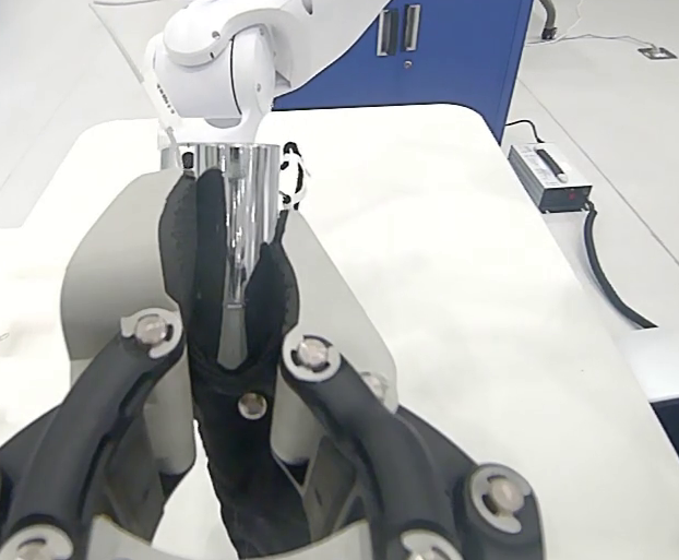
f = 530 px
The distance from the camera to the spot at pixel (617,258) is 60 in.
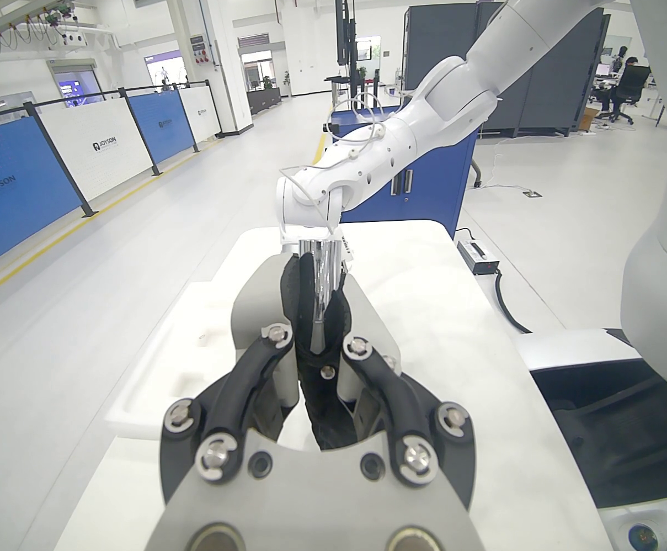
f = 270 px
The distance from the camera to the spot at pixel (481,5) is 116 in.
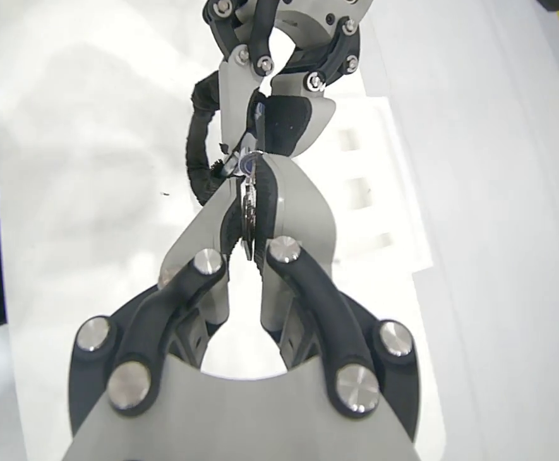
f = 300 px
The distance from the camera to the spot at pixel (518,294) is 61 in.
